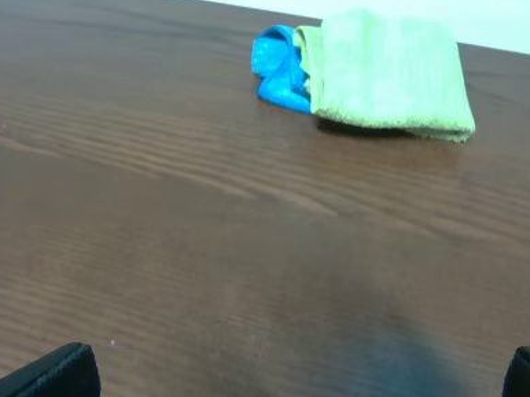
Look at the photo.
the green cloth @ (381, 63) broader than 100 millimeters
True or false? True
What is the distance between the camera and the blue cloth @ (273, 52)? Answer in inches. 16.8
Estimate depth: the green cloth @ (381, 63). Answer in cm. 38.2
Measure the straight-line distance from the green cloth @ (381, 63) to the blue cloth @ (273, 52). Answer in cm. 10.8
